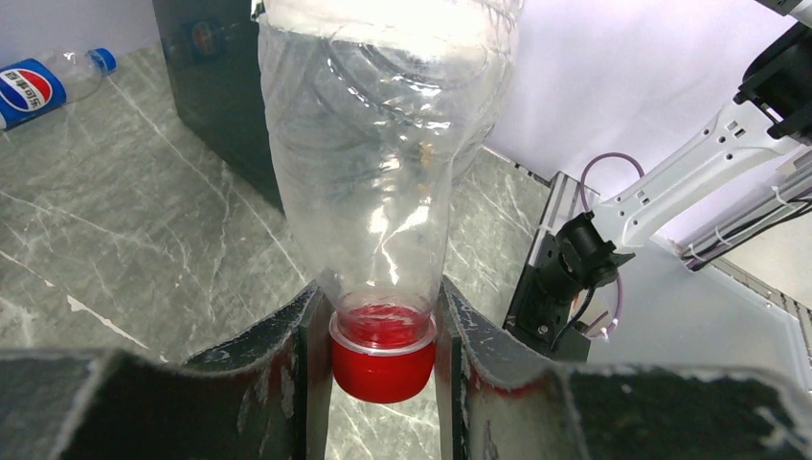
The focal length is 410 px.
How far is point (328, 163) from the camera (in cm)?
11.5
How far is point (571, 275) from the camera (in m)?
0.558
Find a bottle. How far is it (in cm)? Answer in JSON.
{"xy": [55, 79], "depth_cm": 51.5}
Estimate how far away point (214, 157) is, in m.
0.579
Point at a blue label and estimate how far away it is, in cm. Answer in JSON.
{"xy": [32, 90], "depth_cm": 49.5}
